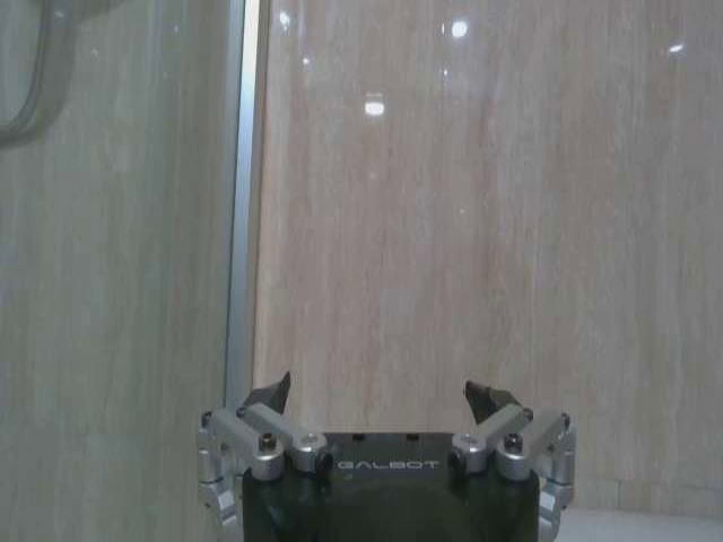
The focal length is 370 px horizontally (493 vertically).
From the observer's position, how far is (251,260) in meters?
0.556

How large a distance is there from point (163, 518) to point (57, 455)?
19.1 cm

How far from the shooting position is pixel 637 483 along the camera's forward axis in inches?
20.86

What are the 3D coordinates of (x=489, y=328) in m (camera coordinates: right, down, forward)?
(0.190, 0.058, 0.557)

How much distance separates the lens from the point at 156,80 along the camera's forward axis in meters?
0.585

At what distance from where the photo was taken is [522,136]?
582mm

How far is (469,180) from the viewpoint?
57.8cm

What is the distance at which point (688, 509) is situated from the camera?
0.522 metres

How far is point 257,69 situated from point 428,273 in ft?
1.164

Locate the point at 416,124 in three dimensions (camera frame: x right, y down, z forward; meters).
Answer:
(0.083, -0.182, 0.586)

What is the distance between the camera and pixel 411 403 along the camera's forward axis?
546 millimetres

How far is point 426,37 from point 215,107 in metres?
0.346

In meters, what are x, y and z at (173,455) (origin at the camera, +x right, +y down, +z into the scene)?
(-0.280, 0.197, 0.537)

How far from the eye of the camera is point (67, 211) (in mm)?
586

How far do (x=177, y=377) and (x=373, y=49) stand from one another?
490mm

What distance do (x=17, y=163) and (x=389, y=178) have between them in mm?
602

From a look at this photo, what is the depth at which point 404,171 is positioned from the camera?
0.580 metres

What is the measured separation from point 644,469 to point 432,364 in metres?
0.328
